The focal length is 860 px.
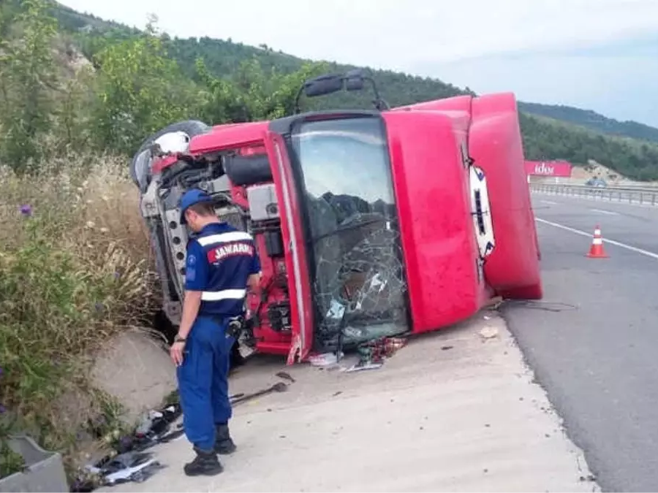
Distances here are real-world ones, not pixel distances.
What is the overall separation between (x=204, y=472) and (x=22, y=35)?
981cm

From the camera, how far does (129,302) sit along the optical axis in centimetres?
732

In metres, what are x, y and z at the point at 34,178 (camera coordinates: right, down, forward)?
(-3.17, -0.73, 9.36)

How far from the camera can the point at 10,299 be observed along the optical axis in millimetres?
4576

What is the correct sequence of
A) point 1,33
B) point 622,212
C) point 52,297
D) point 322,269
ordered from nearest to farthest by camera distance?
point 52,297 < point 322,269 < point 1,33 < point 622,212

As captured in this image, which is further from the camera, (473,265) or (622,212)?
(622,212)

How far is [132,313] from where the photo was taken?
24.0ft

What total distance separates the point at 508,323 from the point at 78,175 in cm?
493

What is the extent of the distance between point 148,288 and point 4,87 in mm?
5280

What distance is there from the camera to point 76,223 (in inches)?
307

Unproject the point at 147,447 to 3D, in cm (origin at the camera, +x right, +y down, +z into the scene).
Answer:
(-120, 133, 573)

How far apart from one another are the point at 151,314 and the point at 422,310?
8.05 feet

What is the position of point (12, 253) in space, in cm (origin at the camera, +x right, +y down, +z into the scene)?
(-178, 4, 489)

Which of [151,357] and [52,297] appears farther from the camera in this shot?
[151,357]

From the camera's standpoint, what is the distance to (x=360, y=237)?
7.07 meters

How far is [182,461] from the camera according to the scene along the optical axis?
17.1 feet

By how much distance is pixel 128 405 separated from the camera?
630cm

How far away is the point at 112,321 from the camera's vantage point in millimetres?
6399

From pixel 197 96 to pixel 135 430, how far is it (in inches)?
544

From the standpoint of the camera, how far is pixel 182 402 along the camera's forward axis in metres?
5.02

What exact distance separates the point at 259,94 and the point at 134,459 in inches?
623

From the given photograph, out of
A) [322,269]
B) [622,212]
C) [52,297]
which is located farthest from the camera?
[622,212]

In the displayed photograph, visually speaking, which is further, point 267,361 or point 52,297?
point 267,361
